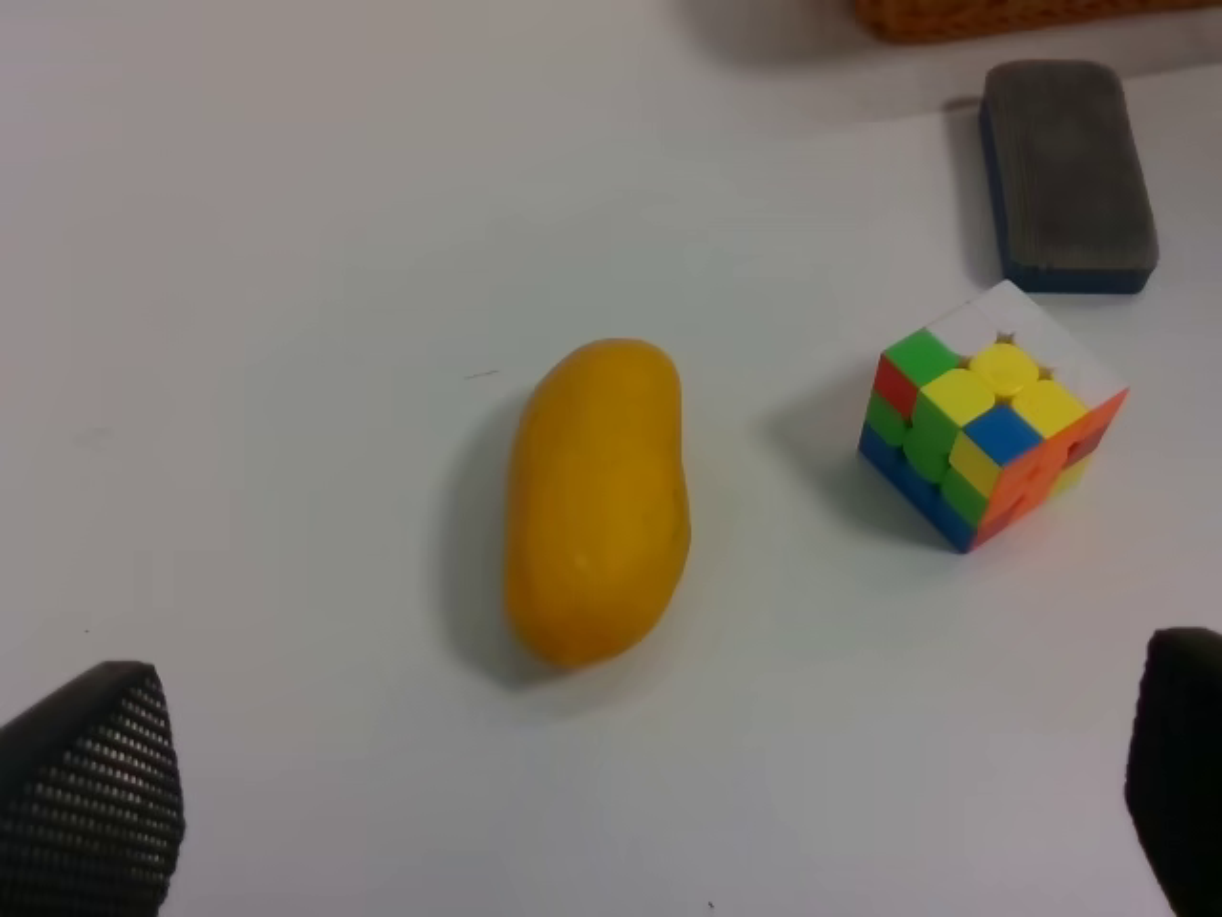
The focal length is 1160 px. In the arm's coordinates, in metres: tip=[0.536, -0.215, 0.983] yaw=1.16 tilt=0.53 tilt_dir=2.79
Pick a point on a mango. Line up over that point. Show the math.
Mango: pixel (592, 501)
Spot straight below the gripper: (626, 667)
Gap right in the image ≈ -0.009 m
Gap up in the image ≈ 0.042 m
Image right, in the arm's axes = (cos(yaw), sin(yaw)) = (cos(1.16), sin(1.16)) = (0.399, 0.917)
Image up, in the arm's axes = (-sin(yaw), cos(yaw)) = (-0.917, 0.399)
Move = gap right * image right + gap up * image up = -0.009 * (0.399, 0.917) + 0.042 * (-0.917, 0.399) = (-0.042, 0.009) m
Target = tip + move = (0.536, -0.215) + (-0.042, 0.009) = (0.494, -0.206) m
Distance to move = sqrt((-0.042)^2 + 0.009^2) = 0.043 m
Lined up already (within 0.02 m)? 0.043 >= 0.02, so no
